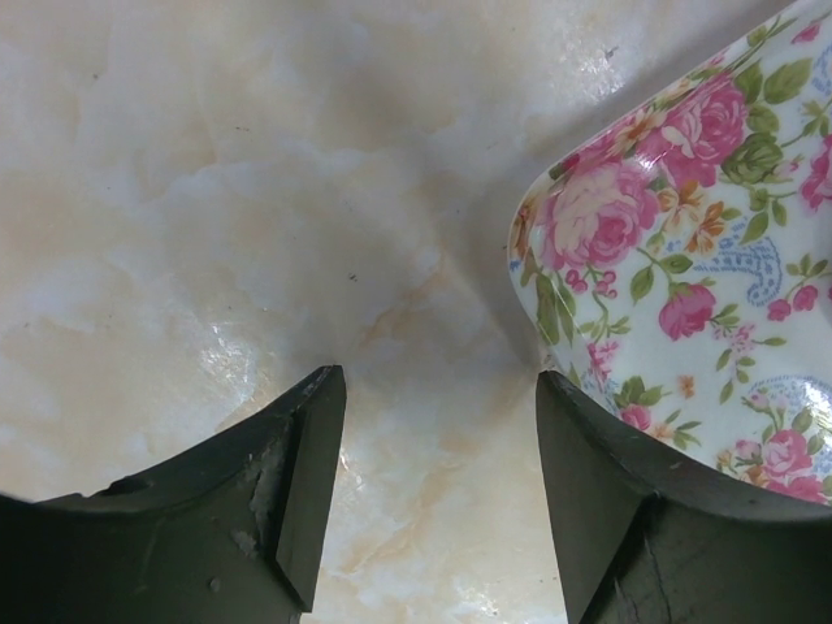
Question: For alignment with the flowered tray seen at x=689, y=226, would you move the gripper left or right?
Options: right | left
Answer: right

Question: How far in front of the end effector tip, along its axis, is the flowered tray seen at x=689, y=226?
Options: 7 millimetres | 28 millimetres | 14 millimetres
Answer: 28 millimetres

